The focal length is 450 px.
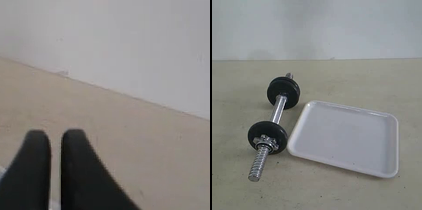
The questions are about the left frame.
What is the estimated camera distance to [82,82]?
772 millimetres

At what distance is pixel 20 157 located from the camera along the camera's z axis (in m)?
0.101

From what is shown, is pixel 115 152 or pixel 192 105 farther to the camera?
pixel 192 105

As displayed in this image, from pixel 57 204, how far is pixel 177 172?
509mm

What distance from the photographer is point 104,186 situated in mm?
91

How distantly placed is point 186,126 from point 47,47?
10.13 inches

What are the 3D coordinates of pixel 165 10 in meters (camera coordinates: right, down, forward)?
(0.091, -0.139, 0.672)

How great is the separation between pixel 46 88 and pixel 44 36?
0.297 feet

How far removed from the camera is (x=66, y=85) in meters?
0.754

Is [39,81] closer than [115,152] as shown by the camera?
No

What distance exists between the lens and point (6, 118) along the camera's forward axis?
64.3 cm

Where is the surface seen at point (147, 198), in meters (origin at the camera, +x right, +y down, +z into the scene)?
(0.048, 0.106, 0.557)

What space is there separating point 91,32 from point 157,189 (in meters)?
0.275

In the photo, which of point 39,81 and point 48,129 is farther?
point 39,81

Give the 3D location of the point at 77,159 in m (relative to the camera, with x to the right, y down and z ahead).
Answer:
(-0.006, 0.012, 0.101)

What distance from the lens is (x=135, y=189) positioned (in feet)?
1.856

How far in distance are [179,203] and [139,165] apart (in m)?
0.072

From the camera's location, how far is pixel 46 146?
108mm

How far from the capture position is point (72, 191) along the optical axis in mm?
90

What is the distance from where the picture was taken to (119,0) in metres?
0.685

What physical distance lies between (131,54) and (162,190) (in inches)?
9.27
